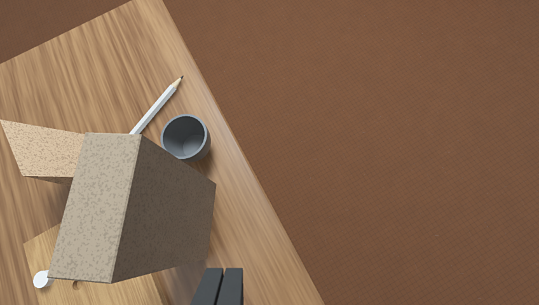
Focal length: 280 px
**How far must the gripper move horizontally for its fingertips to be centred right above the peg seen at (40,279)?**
22 centimetres

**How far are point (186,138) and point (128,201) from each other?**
18 centimetres

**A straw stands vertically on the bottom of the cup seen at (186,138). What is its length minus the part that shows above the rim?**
3 centimetres

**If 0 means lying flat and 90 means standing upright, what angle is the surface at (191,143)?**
0°

